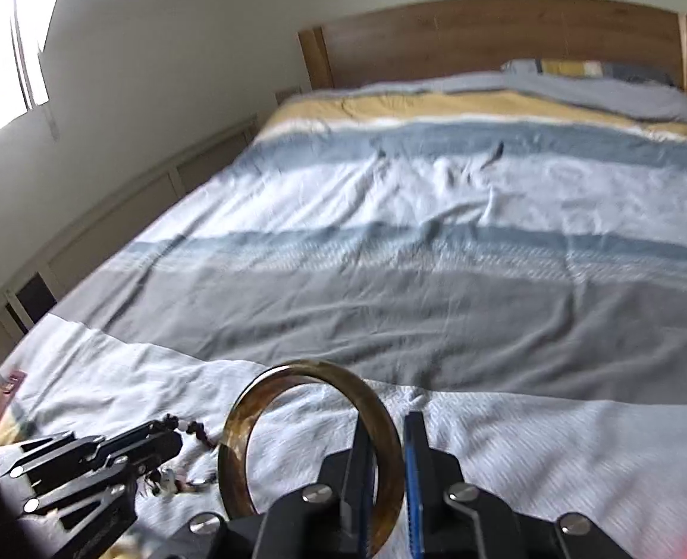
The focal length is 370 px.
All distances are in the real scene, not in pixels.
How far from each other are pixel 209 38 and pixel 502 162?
1.76m

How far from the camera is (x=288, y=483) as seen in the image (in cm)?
22.1

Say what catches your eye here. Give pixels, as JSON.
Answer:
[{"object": "brown amber bangle", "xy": [253, 402]}]

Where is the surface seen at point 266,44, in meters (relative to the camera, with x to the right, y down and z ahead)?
(-0.457, -1.288, 1.668)

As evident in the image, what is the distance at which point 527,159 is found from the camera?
62.7cm

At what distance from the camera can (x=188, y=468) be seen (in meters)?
0.25

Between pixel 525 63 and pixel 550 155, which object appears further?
pixel 525 63

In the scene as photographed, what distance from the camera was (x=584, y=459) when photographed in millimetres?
173

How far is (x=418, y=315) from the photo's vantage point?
32.9 cm

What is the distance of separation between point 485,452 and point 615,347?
14.5cm

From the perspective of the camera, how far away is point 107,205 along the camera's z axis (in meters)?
1.27

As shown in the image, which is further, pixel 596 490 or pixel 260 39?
pixel 260 39

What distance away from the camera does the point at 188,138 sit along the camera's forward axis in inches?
63.66

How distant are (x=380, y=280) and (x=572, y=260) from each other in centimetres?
21.5

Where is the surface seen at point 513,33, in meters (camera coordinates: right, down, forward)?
(0.644, -1.059, 1.146)

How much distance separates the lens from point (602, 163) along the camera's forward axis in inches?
21.85

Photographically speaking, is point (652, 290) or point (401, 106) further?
point (401, 106)

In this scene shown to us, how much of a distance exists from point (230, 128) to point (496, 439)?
203.3cm
